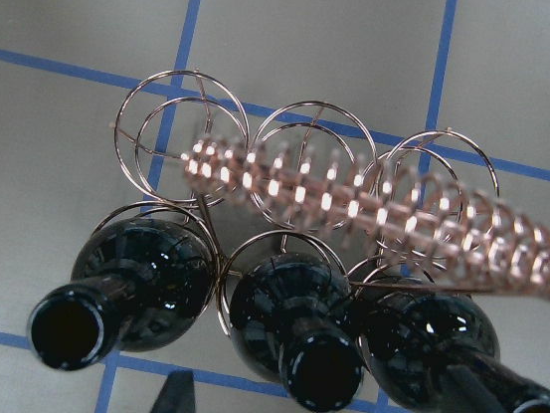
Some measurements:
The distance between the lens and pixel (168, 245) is 24.1 cm.
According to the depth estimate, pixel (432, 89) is 42.8 cm from the camera.
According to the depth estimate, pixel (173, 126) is 41.2 cm from the camera.
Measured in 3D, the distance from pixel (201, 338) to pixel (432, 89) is 31.0 cm.
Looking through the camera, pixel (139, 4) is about 41.9 cm away.
